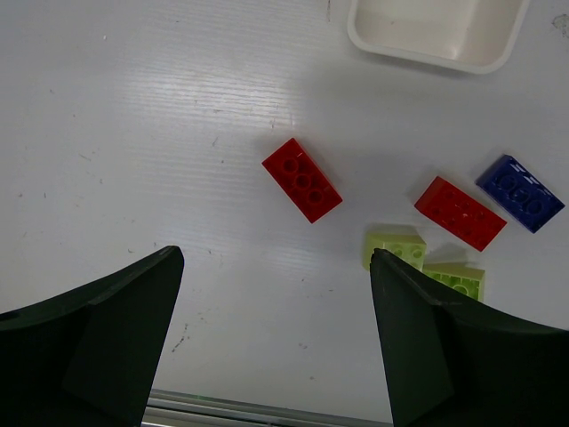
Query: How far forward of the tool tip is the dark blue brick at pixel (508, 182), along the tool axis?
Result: Approximately 11.5 centimetres.
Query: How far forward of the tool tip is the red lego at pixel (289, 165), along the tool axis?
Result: Approximately 12.1 centimetres.
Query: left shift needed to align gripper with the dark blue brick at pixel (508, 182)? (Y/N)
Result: N.
